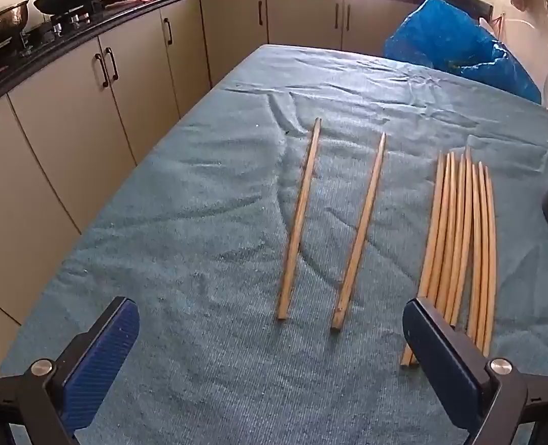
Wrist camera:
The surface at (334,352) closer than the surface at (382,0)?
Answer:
Yes.
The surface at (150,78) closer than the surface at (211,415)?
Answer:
No.
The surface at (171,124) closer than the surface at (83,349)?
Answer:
No.
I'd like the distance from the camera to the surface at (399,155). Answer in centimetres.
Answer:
30.9 cm or so.
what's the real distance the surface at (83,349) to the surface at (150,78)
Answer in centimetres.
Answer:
Estimated: 131.4 cm.
